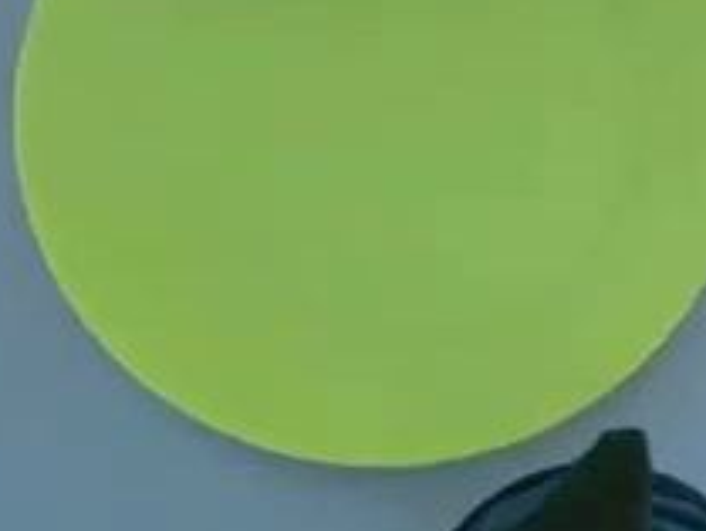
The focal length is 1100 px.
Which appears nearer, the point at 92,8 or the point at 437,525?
the point at 437,525

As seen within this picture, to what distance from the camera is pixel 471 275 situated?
376 millimetres

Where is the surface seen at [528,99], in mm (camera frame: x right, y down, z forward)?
(63, -59, 387)

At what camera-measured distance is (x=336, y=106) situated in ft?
1.300

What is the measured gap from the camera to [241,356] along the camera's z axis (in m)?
0.376

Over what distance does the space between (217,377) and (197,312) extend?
23mm

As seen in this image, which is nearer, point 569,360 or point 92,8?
point 569,360

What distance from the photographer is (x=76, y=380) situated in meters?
0.393

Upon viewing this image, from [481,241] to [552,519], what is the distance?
0.302 meters

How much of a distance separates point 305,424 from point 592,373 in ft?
0.311

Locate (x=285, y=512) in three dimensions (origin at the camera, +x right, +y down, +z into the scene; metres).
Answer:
(-0.020, 0.082, 0.374)

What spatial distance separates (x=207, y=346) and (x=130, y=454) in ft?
0.148

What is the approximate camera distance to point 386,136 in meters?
0.392

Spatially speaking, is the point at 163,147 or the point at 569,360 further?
the point at 163,147

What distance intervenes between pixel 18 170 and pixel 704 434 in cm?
25.4

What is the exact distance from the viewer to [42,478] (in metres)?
0.387

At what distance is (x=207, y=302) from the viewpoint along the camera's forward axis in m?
0.383

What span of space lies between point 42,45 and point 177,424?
0.135 metres

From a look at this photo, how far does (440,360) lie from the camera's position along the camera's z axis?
0.369m

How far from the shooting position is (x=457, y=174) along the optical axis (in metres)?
0.386

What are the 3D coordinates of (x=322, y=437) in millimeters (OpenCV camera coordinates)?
(-8, 56, 362)
